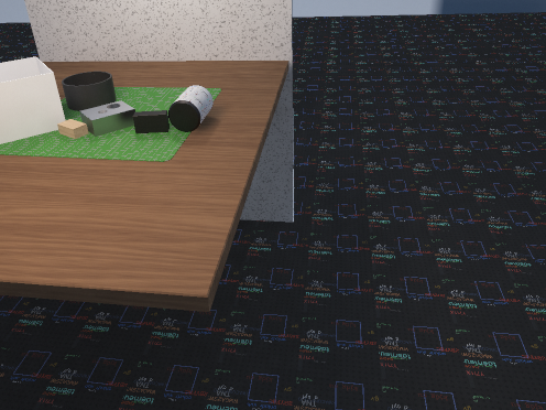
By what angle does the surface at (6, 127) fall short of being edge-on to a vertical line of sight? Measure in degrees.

0 degrees

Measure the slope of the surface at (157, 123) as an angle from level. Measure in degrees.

90 degrees

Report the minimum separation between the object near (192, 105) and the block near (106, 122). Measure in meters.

0.092 meters

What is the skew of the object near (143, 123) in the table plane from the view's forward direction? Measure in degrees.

88 degrees

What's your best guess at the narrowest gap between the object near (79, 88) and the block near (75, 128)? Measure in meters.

0.111 meters

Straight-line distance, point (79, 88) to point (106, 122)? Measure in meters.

0.181 meters

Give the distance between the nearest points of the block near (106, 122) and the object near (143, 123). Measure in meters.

0.028 meters

